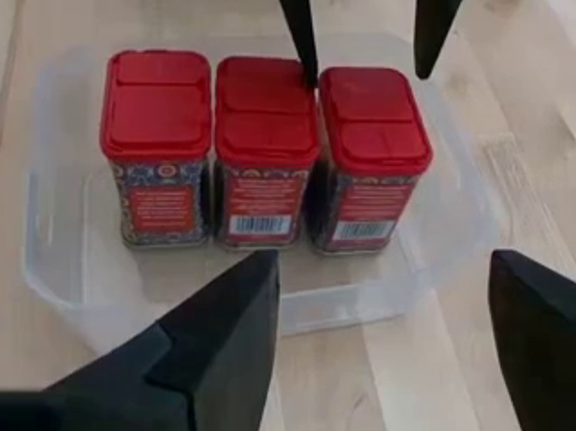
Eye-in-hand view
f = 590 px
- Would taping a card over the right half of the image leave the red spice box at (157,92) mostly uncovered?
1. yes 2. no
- 1.
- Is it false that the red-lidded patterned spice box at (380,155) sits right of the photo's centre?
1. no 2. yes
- 1.
